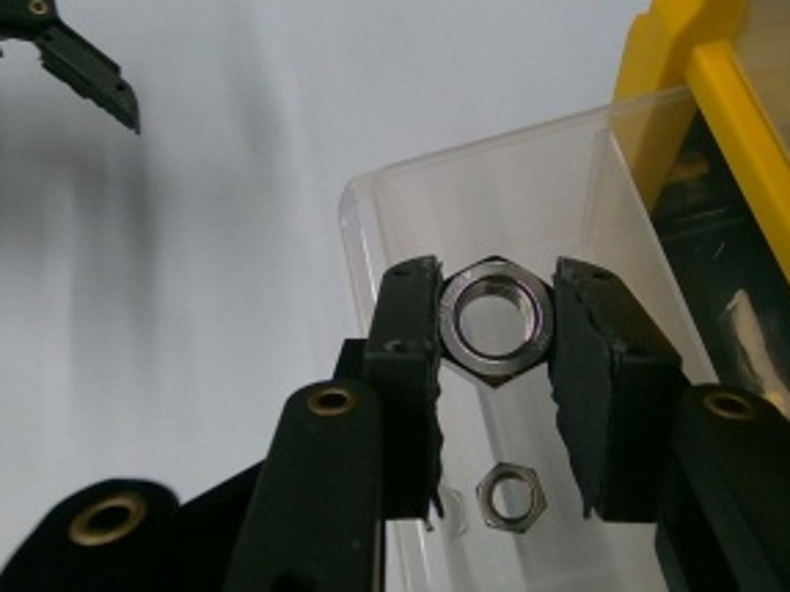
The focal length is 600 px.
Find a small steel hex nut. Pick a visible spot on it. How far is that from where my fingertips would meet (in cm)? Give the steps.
Where the fingertips would meet: at (484, 296), depth: about 11.2 cm
Small steel hex nut: at (507, 472), depth: about 19.3 cm
Ahead = object depth - fingertip depth = 19.3 - 11.2 = 8.1 cm
Right of the fingertips: about 1.4 cm
Down from the fingertips: about 6.2 cm
Straight-line distance = sqrt(ahead^2 + right^2 + down^2) = sqrt(8.1^2 + 1.4^2 + 6.2^2) = 10.3 cm
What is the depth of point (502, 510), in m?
0.226
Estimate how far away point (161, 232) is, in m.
0.293
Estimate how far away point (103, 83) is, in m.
0.213
